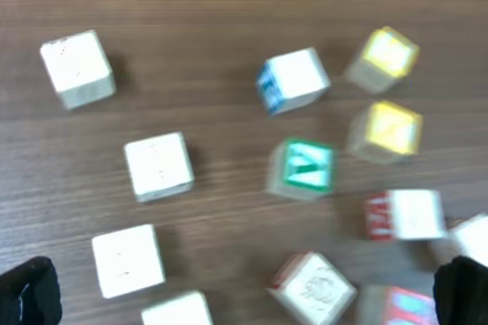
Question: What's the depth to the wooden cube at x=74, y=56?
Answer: 22.7cm

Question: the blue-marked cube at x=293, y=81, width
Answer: 4.4cm

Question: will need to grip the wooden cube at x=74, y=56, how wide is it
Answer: 3.2cm

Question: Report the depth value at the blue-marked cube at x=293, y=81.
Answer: 25.4cm

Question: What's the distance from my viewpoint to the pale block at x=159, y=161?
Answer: 22.0cm

